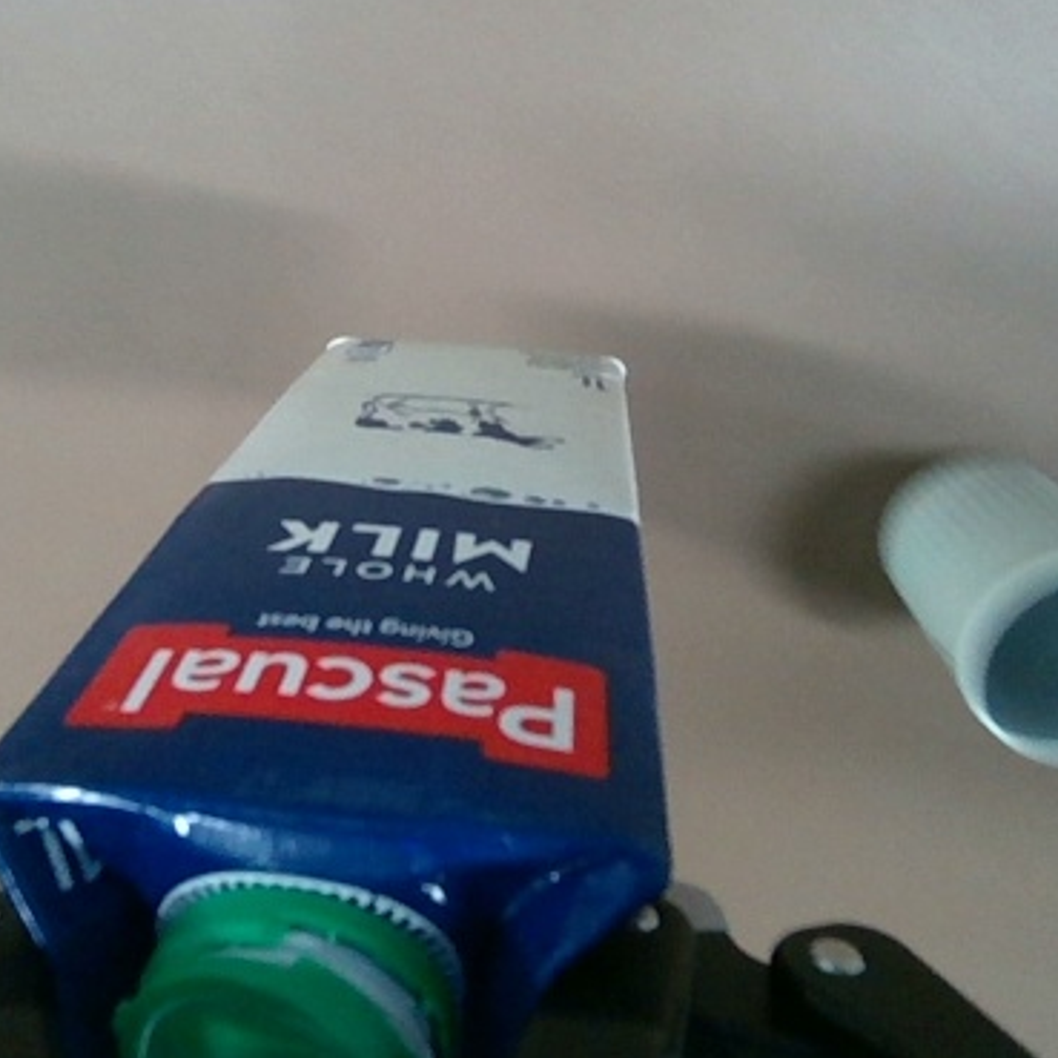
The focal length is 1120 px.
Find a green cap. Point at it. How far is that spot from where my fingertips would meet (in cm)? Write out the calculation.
Where the fingertips would meet: pixel (366, 856), depth ≈ 16.4 cm
Green cap: pixel (296, 996), depth ≈ 9.4 cm
Ahead = object depth - fingertip depth = 9.4 - 16.4 = -7.0 cm
Right of the fingertips ≈ -0.2 cm
Down from the fingertips ≈ -1.4 cm
Distance = sqrt(ahead^2 + right^2 + down^2) = sqrt((-7.0)^2 + (-0.2)^2 + (-1.4)^2) = 7.1 cm
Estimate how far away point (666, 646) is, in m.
0.50
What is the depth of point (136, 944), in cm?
11.1
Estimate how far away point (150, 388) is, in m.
0.47
